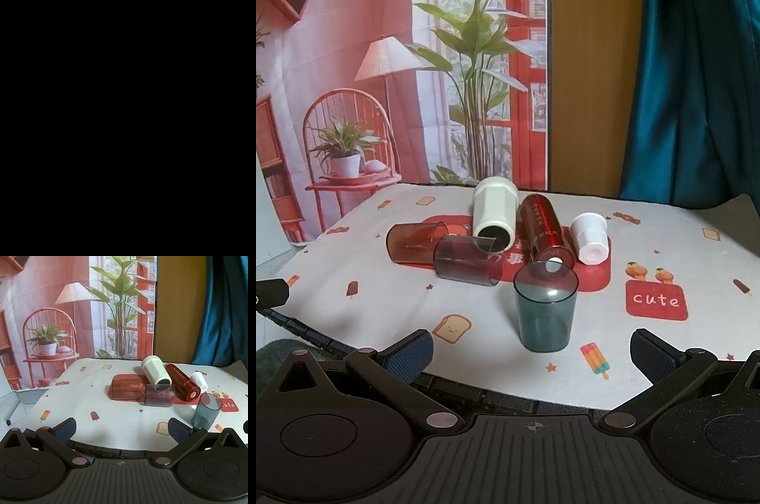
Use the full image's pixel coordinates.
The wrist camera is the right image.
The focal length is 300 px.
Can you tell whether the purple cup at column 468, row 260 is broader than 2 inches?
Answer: Yes
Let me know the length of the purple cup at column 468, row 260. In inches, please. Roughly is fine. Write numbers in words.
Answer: Four inches
